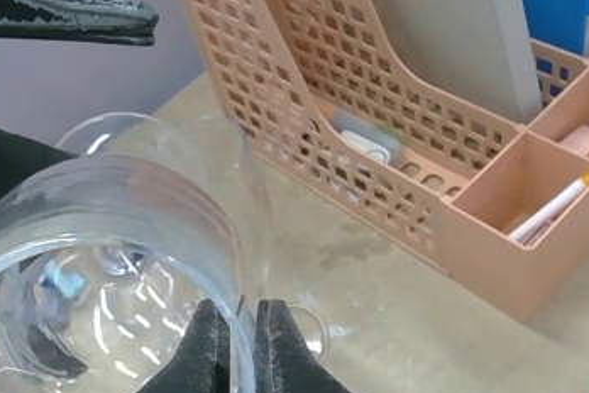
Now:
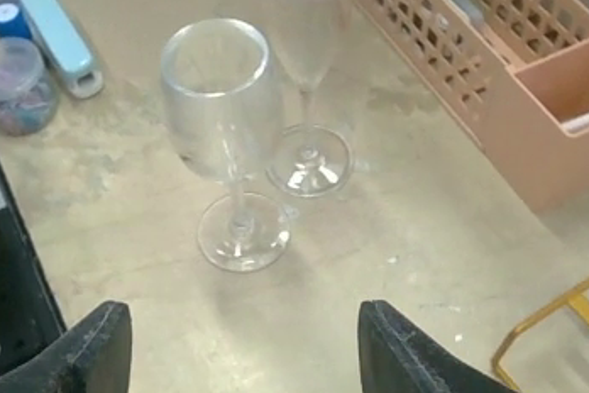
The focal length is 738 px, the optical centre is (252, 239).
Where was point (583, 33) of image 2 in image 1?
[500, 135]
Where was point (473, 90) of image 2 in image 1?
[415, 222]
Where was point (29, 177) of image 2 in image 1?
out of view
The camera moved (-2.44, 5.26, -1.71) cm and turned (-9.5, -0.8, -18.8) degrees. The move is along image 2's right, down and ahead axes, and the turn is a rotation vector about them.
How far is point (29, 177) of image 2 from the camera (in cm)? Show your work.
Match in image 1: out of view, so can't triangulate
Depth ≈ 58.7 cm
